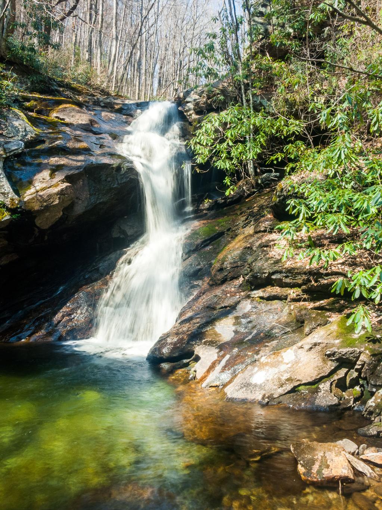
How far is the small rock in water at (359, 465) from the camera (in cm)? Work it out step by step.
Edges: (345, 456), (379, 477)
Physical size ≈ 36.9 cm
Size in pixels = √((379 - 345)² + (477 - 456)²) = 40 px
Focal length ≈ 320 px
Distance = focal length · physical size / size in pixels = 320 · 36.9 / 40 = 295.2 cm
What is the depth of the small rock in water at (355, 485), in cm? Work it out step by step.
Edges: (342, 487), (369, 482)
Physical size ≈ 25.0 cm
Size in pixels = √((369 - 342)² + (487 - 482)²) = 27 px
Distance = focal length · physical size / size in pixels = 320 · 25.0 / 27 = 296.3 cm
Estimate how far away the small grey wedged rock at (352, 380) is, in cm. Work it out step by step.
Edges: (352, 369), (352, 388)
Physical size ≈ 25.8 cm
Size in pixels = 388 - 369 = 19 px
Distance = focal length · physical size / size in pixels = 320 · 25.8 / 19 = 434.5 cm
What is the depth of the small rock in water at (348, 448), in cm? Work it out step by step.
Edges: (337, 441), (356, 454)
Physical size ≈ 24.2 cm
Size in pixels = √((356 - 337)² + (454 - 441)²) = 23 px
Distance = focal length · physical size / size in pixels = 320 · 24.2 / 23 = 336.7 cm
